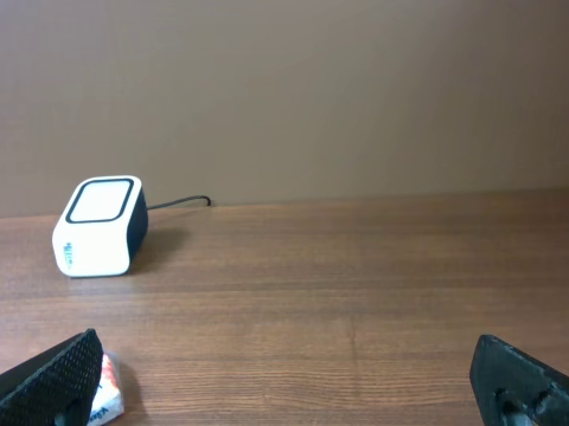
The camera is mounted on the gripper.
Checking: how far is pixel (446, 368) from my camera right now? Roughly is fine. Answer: 316 mm
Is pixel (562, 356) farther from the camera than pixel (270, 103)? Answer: nope
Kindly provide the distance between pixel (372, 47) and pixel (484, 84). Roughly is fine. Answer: 177 mm
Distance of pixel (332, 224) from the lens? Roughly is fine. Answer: 561 mm
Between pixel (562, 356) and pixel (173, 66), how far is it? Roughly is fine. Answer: 565 mm
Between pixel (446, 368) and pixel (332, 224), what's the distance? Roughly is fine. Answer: 277 mm
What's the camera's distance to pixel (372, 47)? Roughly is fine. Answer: 541 mm
